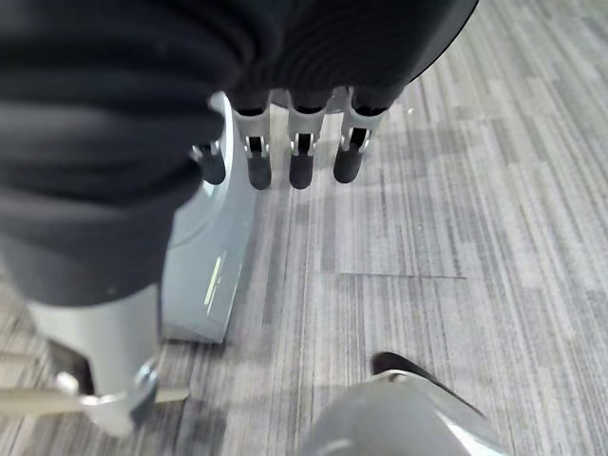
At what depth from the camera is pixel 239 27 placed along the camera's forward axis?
0.057 meters

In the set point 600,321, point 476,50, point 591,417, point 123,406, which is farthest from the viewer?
point 476,50

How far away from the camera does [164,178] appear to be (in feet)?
0.219

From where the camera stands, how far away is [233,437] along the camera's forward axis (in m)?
0.502

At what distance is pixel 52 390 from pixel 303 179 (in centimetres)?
36.1

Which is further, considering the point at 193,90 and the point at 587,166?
the point at 587,166

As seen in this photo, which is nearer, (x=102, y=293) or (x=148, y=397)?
(x=102, y=293)

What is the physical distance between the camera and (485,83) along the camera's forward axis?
804mm

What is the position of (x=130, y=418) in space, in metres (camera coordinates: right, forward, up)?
(-0.058, 0.104, -0.061)

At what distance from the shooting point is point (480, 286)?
548mm

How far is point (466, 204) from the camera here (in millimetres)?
633

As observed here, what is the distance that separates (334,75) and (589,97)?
101.6cm

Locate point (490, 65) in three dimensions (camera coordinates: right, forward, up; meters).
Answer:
(0.543, 0.836, 0.506)

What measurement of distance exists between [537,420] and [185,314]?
1.794 ft

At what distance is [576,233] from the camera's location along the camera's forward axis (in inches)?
22.18

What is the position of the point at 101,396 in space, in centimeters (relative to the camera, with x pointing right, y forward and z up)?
(-6.6, 10.0, -5.1)

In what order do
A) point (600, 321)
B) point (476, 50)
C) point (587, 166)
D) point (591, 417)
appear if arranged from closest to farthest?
1. point (591, 417)
2. point (600, 321)
3. point (587, 166)
4. point (476, 50)

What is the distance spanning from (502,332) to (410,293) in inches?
6.10

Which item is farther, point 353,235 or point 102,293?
point 353,235

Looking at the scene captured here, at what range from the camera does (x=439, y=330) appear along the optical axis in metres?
0.525

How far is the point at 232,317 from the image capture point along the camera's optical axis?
0.601m

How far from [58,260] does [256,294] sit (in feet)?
1.839

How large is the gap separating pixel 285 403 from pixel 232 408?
9.5 cm
